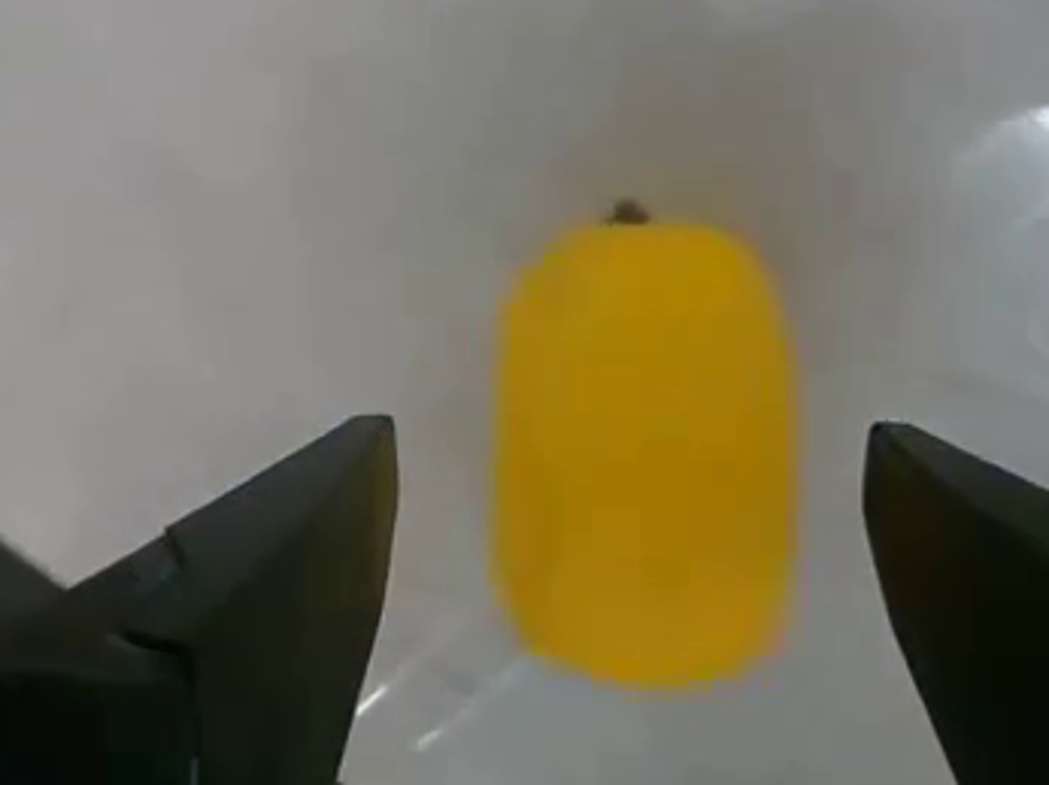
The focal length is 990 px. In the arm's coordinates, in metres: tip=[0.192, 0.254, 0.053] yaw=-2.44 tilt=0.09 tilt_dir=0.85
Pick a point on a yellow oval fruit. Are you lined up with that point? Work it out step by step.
Yellow oval fruit: at (647, 404)
Going straight down, the gripper lands at: (644, 373)
Error right in the image ≈ 0.001 m
Error up in the image ≈ -0.003 m
Image right, in the arm's axes = (cos(yaw), sin(yaw)) = (cos(-2.44), sin(-2.44)) = (-0.764, -0.645)
Image up, in the arm's axes = (-sin(yaw), cos(yaw)) = (0.645, -0.764)
Move = error right × image right + error up × image up = 0.001 × (-0.764, -0.645) + (-0.003) × (0.645, -0.764) = (-0.003, 0.002) m
Target = tip + move = (0.192, 0.254) + (-0.003, 0.002) = (0.189, 0.256) m
Distance to move = √((-0.003)² + 0.002²) = 0.004 m
Lined up (within 0.02 m)? 0.004 < 0.02, so yes
